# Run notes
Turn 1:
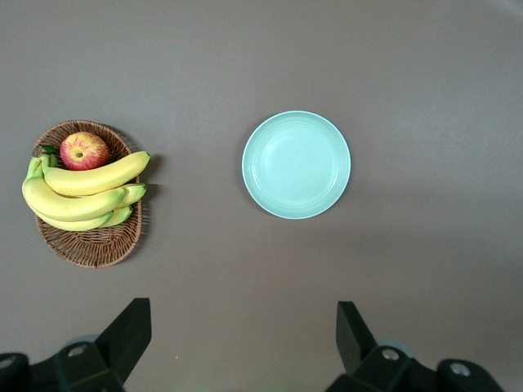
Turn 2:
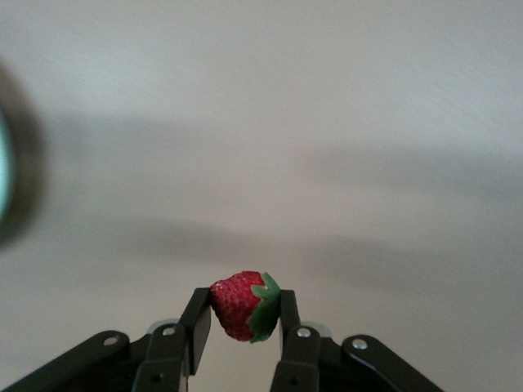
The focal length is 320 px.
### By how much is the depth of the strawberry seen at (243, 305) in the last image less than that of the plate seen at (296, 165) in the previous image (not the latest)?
46.1 cm

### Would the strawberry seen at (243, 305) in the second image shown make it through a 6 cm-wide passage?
yes

